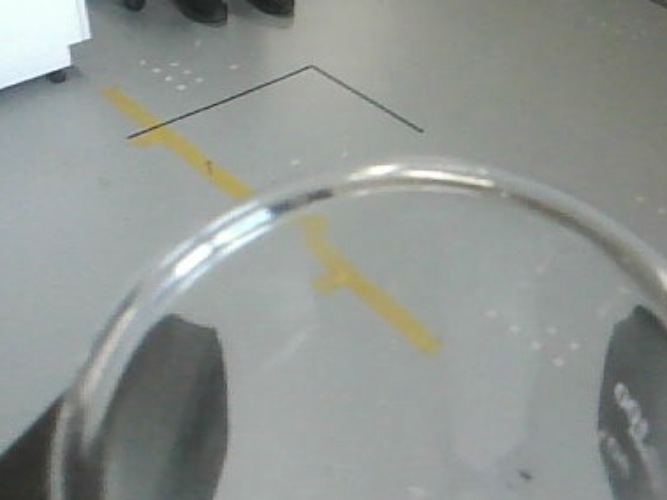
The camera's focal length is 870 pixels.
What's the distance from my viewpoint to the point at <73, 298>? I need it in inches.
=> Maybe 64.8 inches.
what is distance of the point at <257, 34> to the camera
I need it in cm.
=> I'd estimate 242.6 centimeters.
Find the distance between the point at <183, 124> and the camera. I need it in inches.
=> 81.8 inches from the camera.
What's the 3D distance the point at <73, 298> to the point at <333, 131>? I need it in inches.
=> Best guess: 28.6 inches.
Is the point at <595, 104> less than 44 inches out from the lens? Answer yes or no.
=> No.
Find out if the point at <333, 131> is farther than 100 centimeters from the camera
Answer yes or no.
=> Yes.
